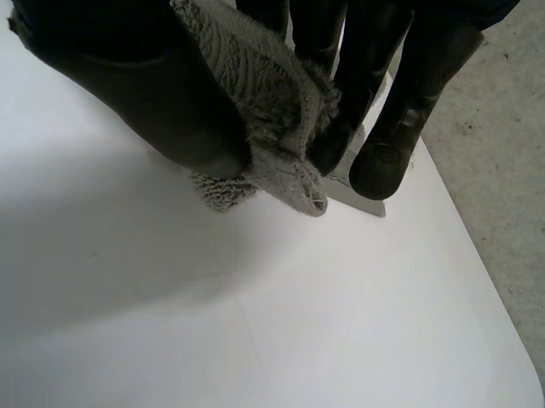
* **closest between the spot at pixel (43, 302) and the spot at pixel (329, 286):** the spot at pixel (43, 302)
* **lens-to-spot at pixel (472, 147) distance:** 57.6 cm
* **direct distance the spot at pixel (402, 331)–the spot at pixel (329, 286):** 10.1 cm
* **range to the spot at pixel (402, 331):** 29.4 cm
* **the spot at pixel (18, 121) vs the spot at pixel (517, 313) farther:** the spot at pixel (517, 313)
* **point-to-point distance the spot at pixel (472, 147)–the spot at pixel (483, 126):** 3.8 cm
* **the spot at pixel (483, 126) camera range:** 56.1 cm
